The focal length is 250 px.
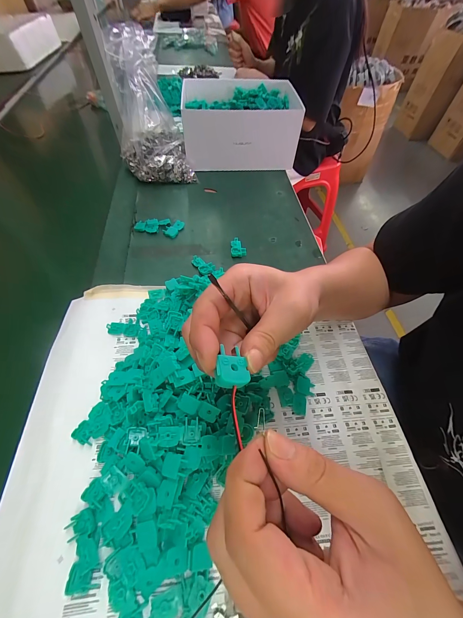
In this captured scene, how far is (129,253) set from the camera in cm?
43.3

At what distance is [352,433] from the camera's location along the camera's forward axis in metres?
0.284

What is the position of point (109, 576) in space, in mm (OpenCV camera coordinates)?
(-105, 228, 213)

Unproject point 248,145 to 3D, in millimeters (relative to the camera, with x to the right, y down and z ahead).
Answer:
(39, -363, 553)

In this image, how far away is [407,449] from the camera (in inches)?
11.05

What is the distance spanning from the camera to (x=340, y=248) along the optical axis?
1.520m

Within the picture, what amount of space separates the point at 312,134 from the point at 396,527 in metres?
1.096

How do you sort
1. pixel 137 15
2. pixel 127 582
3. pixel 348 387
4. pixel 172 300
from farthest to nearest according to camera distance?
pixel 137 15 → pixel 172 300 → pixel 348 387 → pixel 127 582

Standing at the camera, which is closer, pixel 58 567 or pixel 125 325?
pixel 58 567

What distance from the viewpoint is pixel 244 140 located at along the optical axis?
0.542 m

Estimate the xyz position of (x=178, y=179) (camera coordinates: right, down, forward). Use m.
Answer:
(-0.117, -0.285, 0.551)

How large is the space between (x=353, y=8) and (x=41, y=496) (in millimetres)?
1213

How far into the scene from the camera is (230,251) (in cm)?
44.6

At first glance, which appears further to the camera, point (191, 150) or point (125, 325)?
point (191, 150)

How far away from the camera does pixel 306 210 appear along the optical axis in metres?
1.568

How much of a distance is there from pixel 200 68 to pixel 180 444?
1.284 m

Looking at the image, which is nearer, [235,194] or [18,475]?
[18,475]

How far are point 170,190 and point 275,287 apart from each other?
1.531 ft

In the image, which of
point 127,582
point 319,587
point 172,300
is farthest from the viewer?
point 172,300

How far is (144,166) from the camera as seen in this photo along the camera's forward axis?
0.531 m

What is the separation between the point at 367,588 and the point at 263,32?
1.661m

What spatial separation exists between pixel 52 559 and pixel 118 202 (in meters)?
0.539

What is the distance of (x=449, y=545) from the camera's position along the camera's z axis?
0.773 feet
